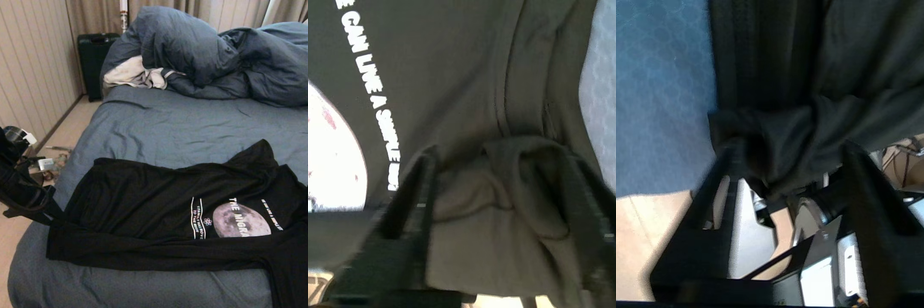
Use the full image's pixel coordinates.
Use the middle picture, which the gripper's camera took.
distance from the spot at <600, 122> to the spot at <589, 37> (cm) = 3.8
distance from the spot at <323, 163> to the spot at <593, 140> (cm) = 15.9
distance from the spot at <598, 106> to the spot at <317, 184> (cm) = 17.4
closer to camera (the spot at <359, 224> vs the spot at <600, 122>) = spot at <600, 122>
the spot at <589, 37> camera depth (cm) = 11.3
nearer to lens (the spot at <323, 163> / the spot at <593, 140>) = spot at <593, 140>
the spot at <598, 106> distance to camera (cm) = 12.5
